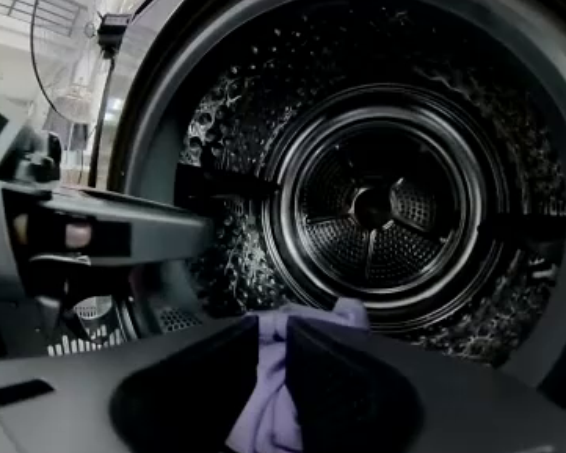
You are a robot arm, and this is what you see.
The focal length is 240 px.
In camera coordinates, pixel column 392, row 82 has a depth of forty-four centimetres.
The image puts pixel column 436, row 207 at a depth of forty-nine centimetres.
The estimated depth of pixel column 315, row 2 from the camera is twelve centimetres.
